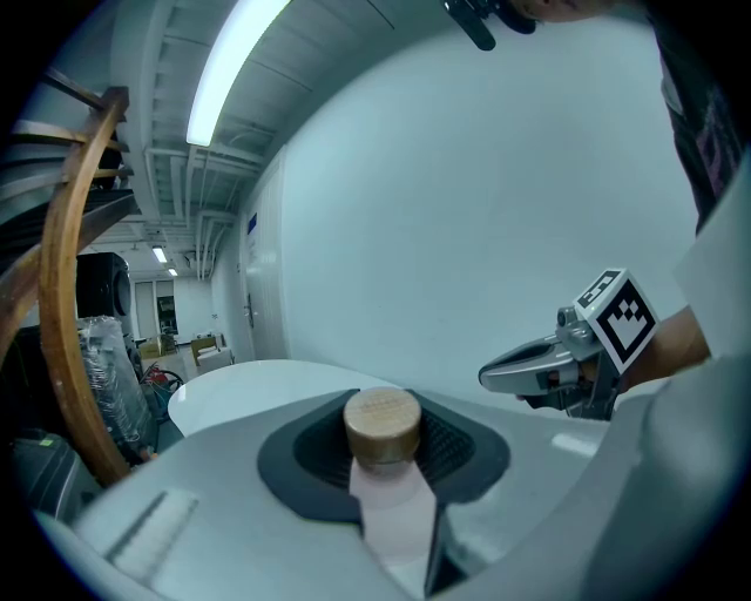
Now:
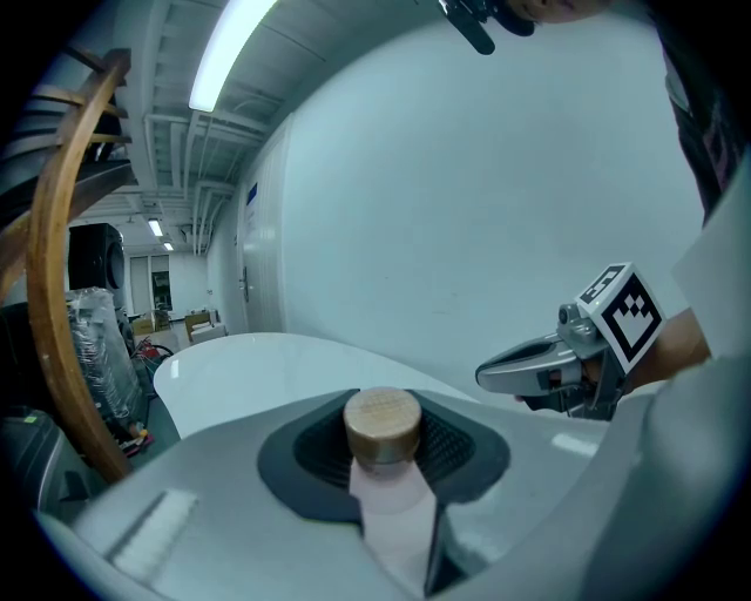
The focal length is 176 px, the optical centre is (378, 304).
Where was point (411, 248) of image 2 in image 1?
[400, 275]
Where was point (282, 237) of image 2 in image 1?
[282, 266]
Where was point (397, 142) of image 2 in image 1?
[381, 174]
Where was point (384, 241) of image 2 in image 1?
[375, 269]
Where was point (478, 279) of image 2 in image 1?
[464, 303]
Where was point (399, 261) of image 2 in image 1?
[390, 288]
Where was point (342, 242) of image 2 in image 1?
[337, 271]
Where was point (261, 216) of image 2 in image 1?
[261, 243]
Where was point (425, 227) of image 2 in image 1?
[412, 255]
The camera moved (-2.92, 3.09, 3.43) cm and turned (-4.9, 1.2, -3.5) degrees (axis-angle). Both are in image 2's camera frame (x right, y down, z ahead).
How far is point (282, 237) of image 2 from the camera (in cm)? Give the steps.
In image 1: (282, 266)
Lens distortion: too large to triangulate
Estimated depth ≈ 84.9 cm
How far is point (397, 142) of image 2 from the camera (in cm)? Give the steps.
In image 1: (381, 174)
Lens distortion: too large to triangulate
Estimated depth ≈ 42.1 cm
